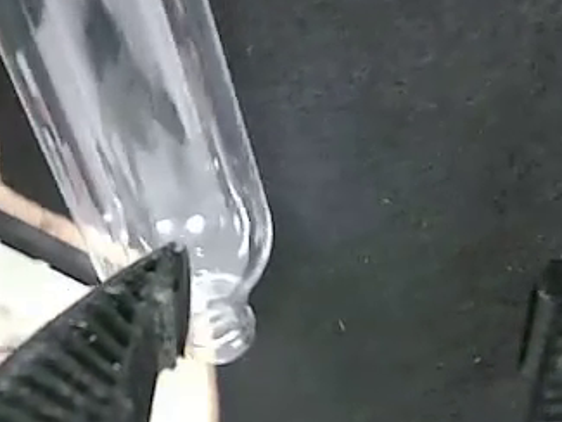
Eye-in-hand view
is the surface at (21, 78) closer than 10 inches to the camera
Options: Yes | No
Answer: Yes
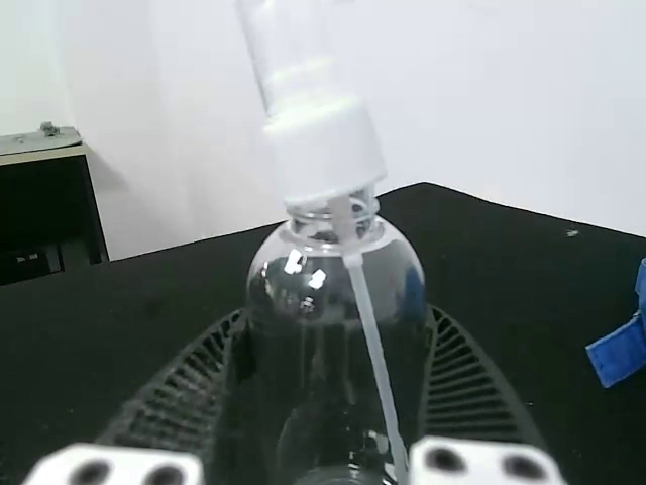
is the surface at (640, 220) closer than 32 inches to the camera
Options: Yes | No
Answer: Yes
